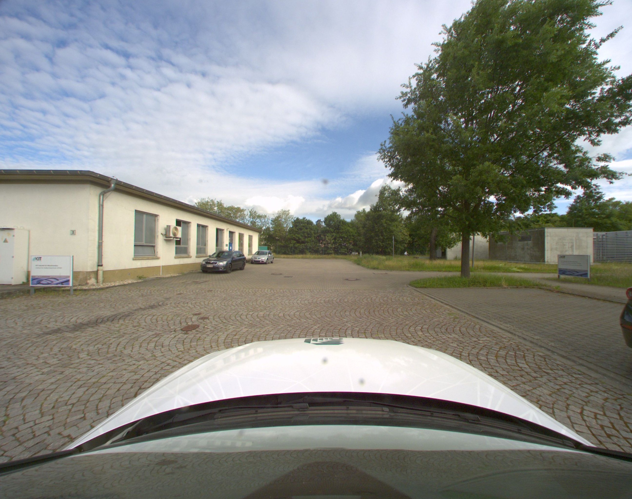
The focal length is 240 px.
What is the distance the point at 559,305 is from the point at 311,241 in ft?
175

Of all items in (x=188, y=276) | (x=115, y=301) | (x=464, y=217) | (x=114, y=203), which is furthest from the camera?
(x=188, y=276)

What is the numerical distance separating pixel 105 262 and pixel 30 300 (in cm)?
297

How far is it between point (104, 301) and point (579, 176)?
1483cm

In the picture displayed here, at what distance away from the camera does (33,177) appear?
8.78m

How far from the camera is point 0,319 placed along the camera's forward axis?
201 inches

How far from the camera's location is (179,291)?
837 cm

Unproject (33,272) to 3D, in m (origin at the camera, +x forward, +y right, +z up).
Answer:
(9.03, -10.94, -0.93)

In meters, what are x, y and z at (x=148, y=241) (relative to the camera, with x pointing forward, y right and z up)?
(12.23, -8.91, 0.36)

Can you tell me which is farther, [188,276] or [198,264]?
[198,264]

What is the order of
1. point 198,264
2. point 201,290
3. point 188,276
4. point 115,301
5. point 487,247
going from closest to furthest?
point 115,301 → point 201,290 → point 188,276 → point 198,264 → point 487,247

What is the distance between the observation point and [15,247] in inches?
341

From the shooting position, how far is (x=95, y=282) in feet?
30.4

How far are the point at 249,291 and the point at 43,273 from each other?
651 cm

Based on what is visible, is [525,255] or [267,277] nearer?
[267,277]

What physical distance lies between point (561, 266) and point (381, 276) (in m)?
8.39

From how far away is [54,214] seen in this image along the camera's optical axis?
9.07 metres

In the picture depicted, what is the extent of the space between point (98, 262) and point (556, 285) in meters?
18.1

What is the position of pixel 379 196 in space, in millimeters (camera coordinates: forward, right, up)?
(12703, 3149, 2747)

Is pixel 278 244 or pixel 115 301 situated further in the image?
pixel 278 244

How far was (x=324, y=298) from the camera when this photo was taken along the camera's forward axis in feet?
24.1

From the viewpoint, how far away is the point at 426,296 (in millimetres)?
7668

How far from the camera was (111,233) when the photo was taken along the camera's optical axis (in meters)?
9.95
